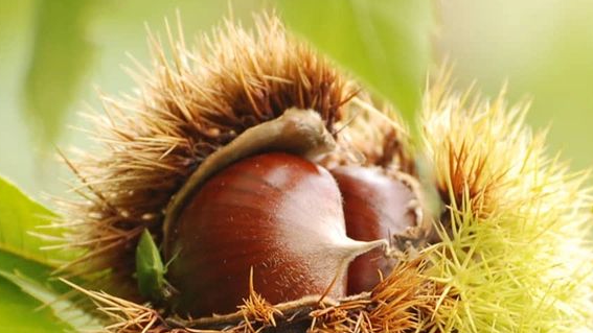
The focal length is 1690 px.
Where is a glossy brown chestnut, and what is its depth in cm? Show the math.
Pixel: (260, 237)
Endpoints: (169, 269), (341, 208)
Size in the image = sqrt((341 - 169)**2 + (269 - 208)**2) = 182 px
Physical size ~ 2.5 cm
Distance from the camera = focal length * physical size / size in the image = 1690 * 2.5 / 182 = 23.2 cm
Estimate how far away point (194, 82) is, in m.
0.250
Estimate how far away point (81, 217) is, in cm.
25.0
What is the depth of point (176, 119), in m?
0.249
